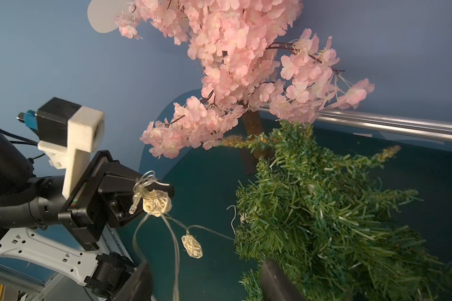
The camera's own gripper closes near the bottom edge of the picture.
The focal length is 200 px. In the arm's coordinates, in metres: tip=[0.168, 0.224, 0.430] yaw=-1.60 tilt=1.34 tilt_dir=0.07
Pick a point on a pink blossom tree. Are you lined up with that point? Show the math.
Pink blossom tree: pixel (231, 31)
Going straight down, the gripper lands: below the image
Offset right in the image ≈ 0.060 m
Offset up in the image ≈ 0.386 m
Image right, in the arm's axes = (cos(yaw), sin(yaw)) = (cos(-1.60), sin(-1.60)) = (-0.029, -1.000)
Image up, in the arm's axes = (-sin(yaw), cos(yaw)) = (1.000, -0.029)
Move = offset right × image right + offset up × image up = 0.060 × (-0.029, -1.000) + 0.386 × (1.000, -0.029) = (0.384, -0.071) m
Goal = tip + move = (0.168, 0.224) + (0.384, -0.071) = (0.552, 0.153) m
Length of the move = √(0.384² + (-0.071)²) = 0.391 m
Lined up (within 0.02 m)? 0.391 ≥ 0.02, so no
